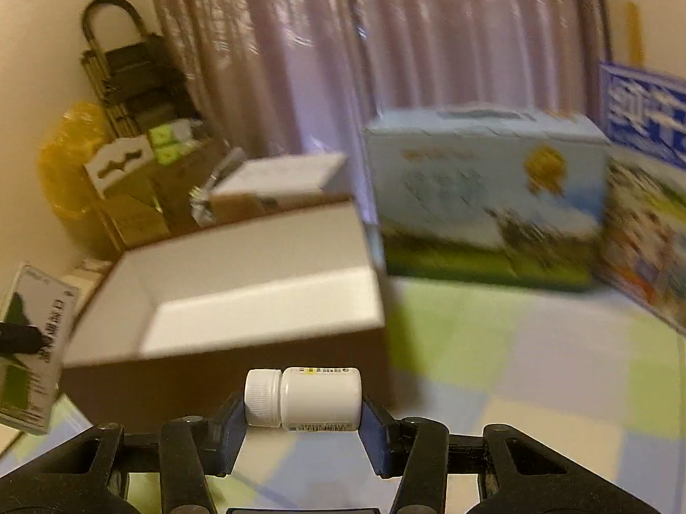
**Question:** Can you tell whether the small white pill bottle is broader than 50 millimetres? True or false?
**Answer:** False.

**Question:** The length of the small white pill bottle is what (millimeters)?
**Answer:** 41

